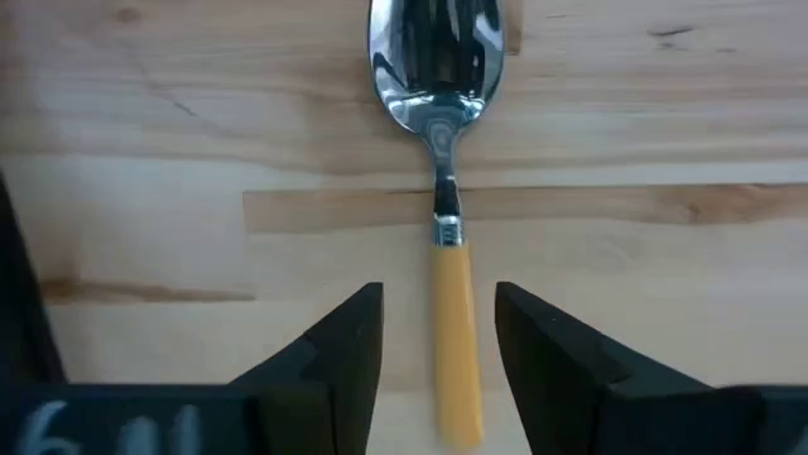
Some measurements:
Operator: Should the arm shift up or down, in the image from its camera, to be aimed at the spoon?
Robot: up
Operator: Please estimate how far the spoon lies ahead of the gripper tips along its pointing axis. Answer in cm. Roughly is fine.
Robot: 5
